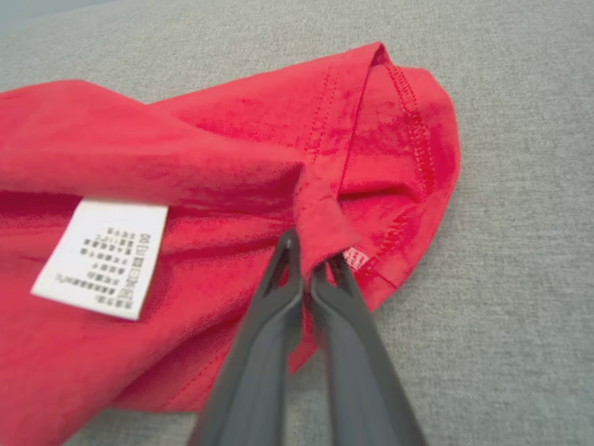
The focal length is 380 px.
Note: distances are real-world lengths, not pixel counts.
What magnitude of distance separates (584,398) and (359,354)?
0.084 meters

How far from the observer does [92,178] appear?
0.113m

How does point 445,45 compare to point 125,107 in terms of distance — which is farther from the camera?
point 445,45

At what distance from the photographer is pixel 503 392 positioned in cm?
10.9

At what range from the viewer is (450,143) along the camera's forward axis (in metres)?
0.141

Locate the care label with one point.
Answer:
(103, 258)

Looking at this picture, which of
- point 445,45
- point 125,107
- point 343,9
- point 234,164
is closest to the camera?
point 234,164

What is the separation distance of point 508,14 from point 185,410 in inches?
10.04

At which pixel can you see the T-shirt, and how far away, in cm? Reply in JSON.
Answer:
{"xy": [110, 149], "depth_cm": 11.8}

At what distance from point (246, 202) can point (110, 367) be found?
5.8cm

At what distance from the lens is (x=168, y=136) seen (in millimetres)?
125

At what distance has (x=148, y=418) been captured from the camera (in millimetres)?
124

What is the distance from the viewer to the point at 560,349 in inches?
4.39

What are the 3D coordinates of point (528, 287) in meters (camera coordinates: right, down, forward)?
(0.074, 0.021, 0.122)

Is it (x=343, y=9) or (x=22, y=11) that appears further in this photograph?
(x=22, y=11)

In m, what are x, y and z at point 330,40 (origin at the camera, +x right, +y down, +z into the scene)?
(0.020, -0.109, 0.221)

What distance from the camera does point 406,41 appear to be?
20.8cm

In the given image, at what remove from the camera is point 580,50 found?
7.13 inches

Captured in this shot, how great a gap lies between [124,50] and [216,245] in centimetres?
22.1
